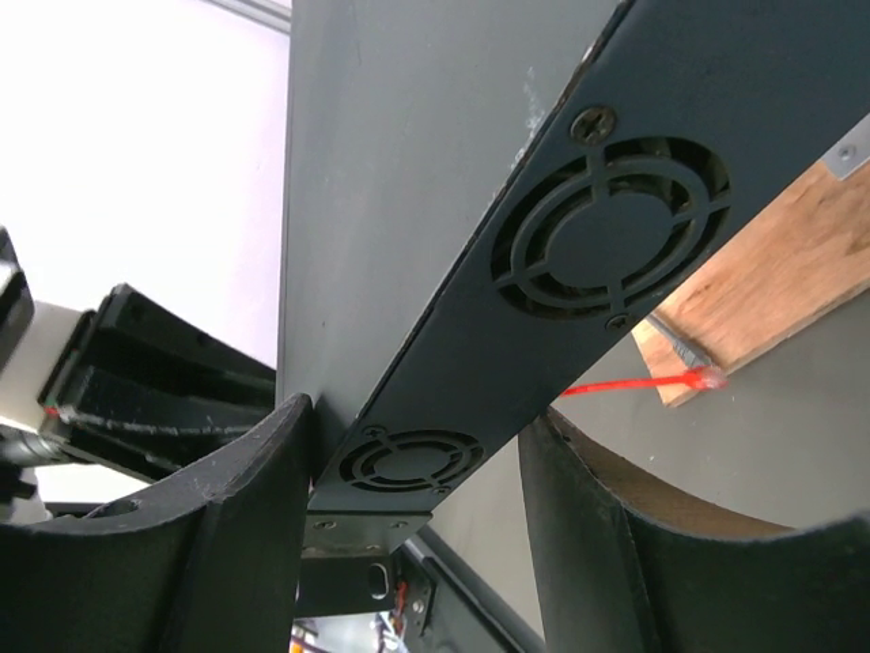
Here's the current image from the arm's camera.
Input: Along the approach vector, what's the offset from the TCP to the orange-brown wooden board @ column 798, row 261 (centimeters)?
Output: 16.2 centimeters from the fingertips.
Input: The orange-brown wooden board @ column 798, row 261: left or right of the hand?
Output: I'd say right.
